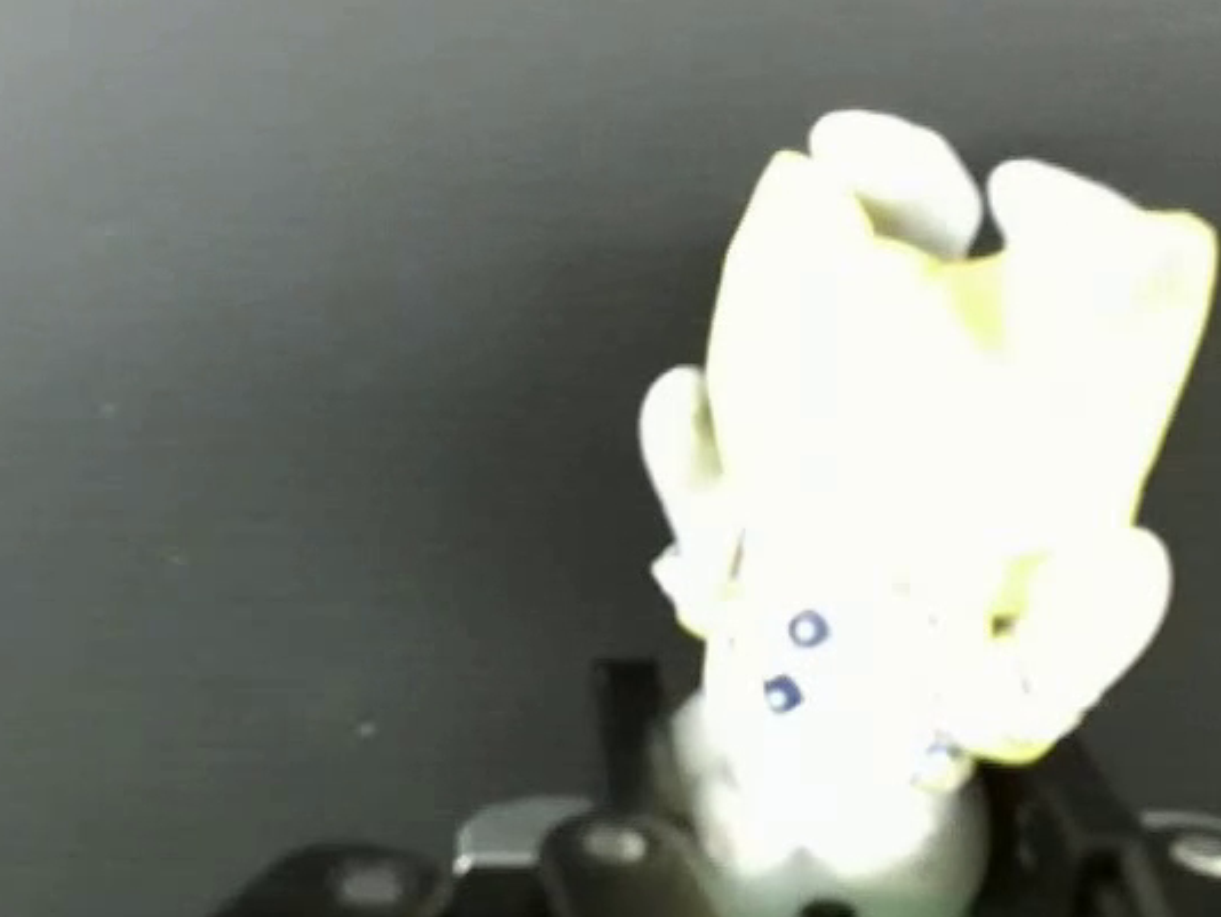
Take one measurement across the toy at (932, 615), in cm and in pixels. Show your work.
Actual span ≈ 4.5 cm
Edges: (651, 475), (1099, 698)
Apparent span = √((1099 - 651)² + (698 - 475)²) = 500 px
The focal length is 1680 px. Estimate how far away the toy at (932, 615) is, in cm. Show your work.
Distance from the camera = focal length × actual span / apparent span = 1680 × 4.5 / 500 = 15.1 cm
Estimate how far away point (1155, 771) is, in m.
0.20
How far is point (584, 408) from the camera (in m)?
0.18
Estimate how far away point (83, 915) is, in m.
0.21
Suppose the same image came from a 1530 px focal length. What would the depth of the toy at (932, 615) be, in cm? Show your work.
Distance from the camera = focal length × actual span / apparent span = 1530 × 4.5 / 500 = 13.8 cm
